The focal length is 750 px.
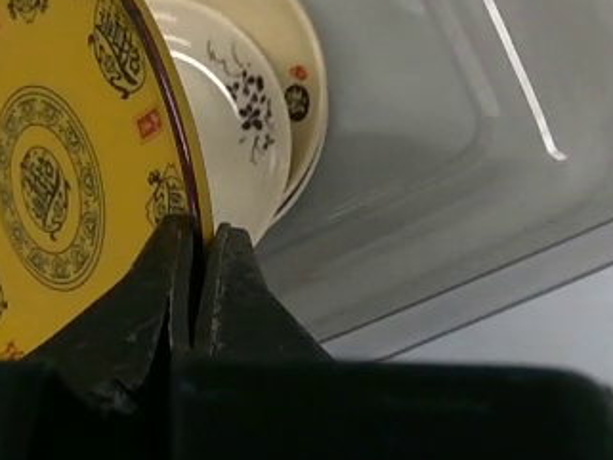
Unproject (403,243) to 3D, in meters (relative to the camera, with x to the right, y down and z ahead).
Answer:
(0.051, 0.006, 0.407)

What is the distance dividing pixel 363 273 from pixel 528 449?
1.232 ft

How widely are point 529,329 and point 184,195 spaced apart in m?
0.294

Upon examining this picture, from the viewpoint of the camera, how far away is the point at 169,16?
0.363 meters

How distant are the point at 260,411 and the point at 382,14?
0.397m

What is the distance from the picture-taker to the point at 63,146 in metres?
0.174

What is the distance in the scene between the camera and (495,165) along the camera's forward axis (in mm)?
404

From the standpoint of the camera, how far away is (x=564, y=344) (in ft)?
1.319

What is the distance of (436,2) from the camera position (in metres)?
0.406

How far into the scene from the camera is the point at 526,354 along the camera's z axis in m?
0.403

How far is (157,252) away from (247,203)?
0.793ft

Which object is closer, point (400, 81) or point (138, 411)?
point (138, 411)

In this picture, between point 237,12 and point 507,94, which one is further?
point 507,94

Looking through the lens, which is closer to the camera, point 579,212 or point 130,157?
point 130,157

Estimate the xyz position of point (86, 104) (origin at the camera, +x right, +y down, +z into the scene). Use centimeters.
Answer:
(-5.0, -2.9, 16.5)

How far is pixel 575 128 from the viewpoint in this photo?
402 millimetres

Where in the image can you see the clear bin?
(581, 71)

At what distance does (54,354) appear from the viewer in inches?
3.21

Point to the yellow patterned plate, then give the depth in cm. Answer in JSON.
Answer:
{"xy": [37, 147], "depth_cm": 18.0}
